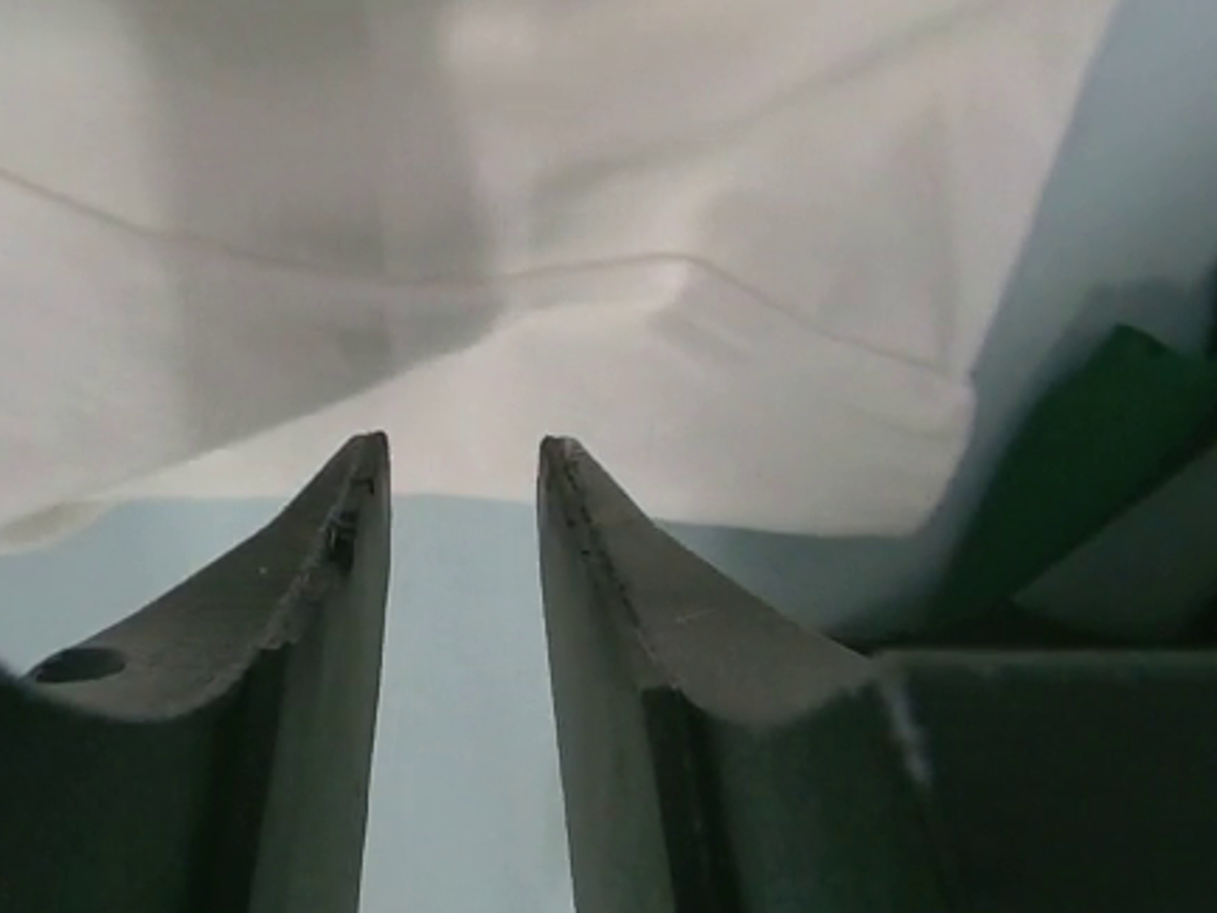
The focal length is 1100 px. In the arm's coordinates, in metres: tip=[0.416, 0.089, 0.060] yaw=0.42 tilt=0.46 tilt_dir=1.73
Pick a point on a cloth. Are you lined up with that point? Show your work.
Cloth: pixel (99, 85)
Going straight down, the gripper lands at: (438, 349)
Error right in the image ≈ -0.046 m
Error up in the image ≈ 0.046 m
Image right, in the arm's axes = (cos(yaw), sin(yaw)) = (cos(0.42), sin(0.42)) = (0.913, 0.408)
Image up, in the arm's axes = (-sin(yaw), cos(yaw)) = (-0.408, 0.913)
Move = error right · image right + error up · image up = -0.046 · (0.913, 0.408) + 0.046 · (-0.408, 0.913) = (-0.061, 0.023) m
Goal = tip + move = (0.416, 0.089) + (-0.061, 0.023) = (0.355, 0.112) m
Distance to move = √((-0.061)² + 0.023²) = 0.065 m
Lined up (within 0.02 m)? 0.065 ≥ 0.02, so no
